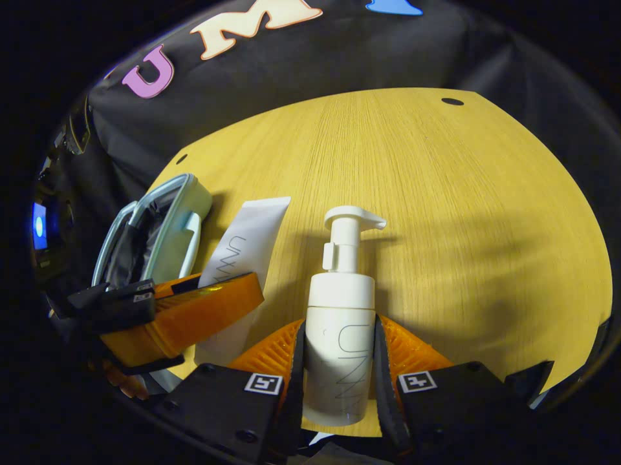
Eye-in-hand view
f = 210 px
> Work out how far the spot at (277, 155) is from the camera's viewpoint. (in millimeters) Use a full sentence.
Along the camera's viewing axis, the spot at (277, 155) is 366 mm out.
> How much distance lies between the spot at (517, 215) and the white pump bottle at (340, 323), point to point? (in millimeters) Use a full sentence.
A string stretched from the spot at (517, 215) to the white pump bottle at (340, 323) would measure 241 mm.
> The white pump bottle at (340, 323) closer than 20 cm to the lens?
yep
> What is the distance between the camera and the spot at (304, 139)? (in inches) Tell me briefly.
The depth of the spot at (304, 139) is 15 in.
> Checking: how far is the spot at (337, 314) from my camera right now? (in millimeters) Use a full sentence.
The camera sees the spot at (337, 314) at a depth of 111 mm.
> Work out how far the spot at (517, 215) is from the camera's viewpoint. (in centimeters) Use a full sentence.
Seen from the camera, the spot at (517, 215) lies at a depth of 15 cm.
